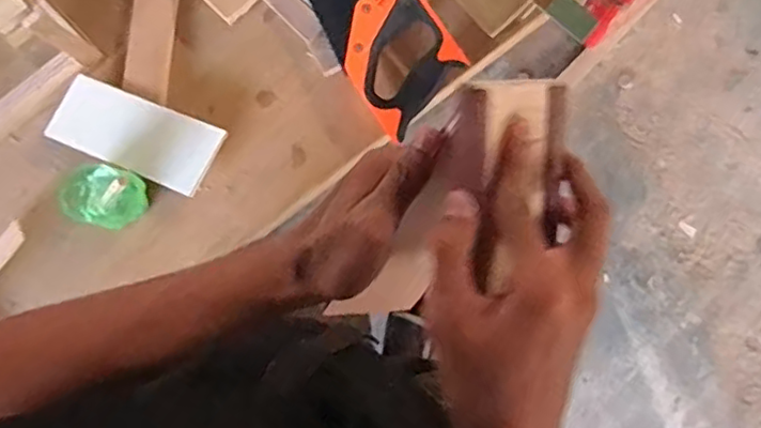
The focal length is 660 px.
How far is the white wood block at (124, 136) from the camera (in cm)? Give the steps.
Edges: (60, 102), (211, 165)
Physical span: about 16.6 cm
Apparent span = sqrt((211 - 60)^2 + (165 - 102)^2) = 164 px
Depth = focal length * physical span / apparent span = 660 * 16.6 / 164 = 66.8 cm
